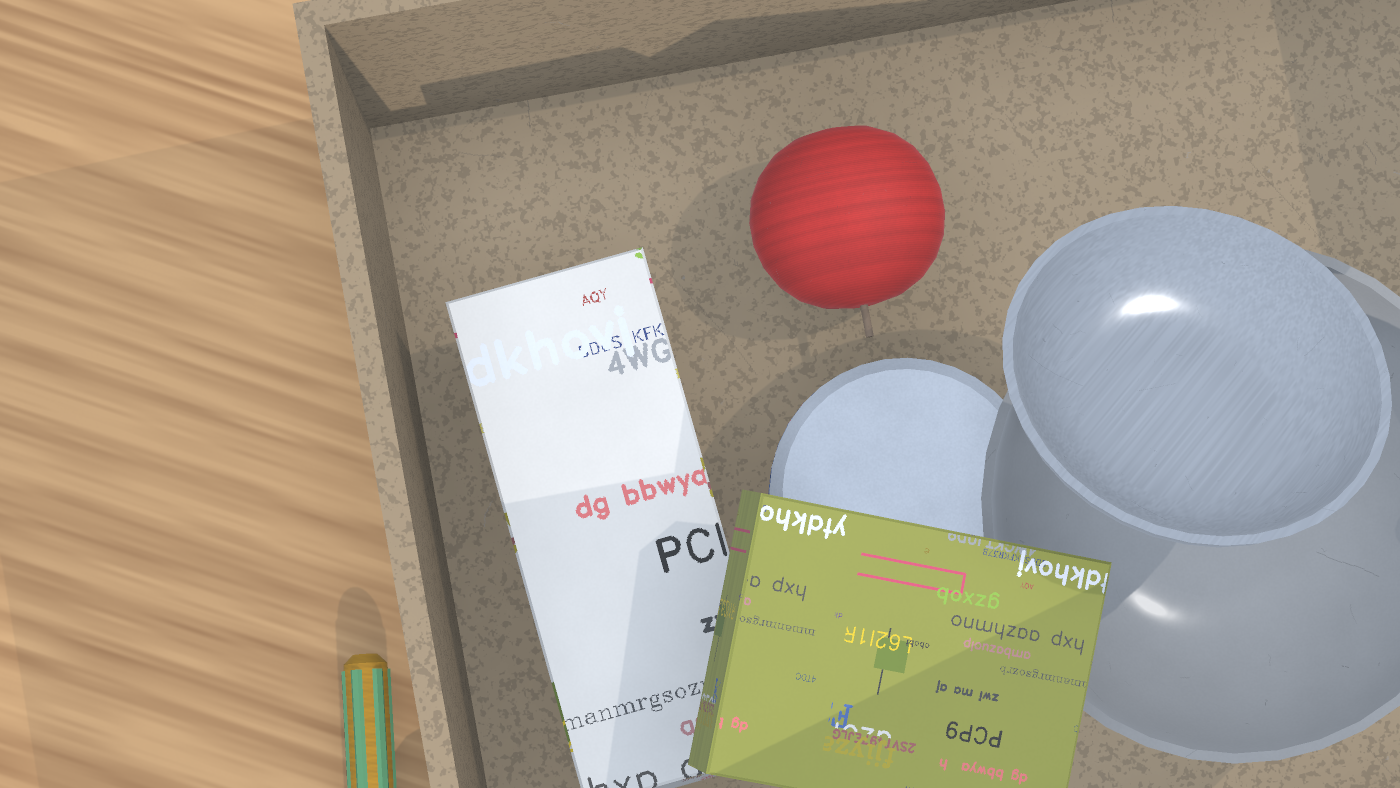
* **viewer distance to the bowl located at <1196, 376>:** 1.22 metres
* **camera-to-box located at <894, 654> distance:** 1.20 metres
* **point <850, 479> camera distance:** 1.30 metres
* **camera-to-point <625, 237> distance:** 1.34 metres
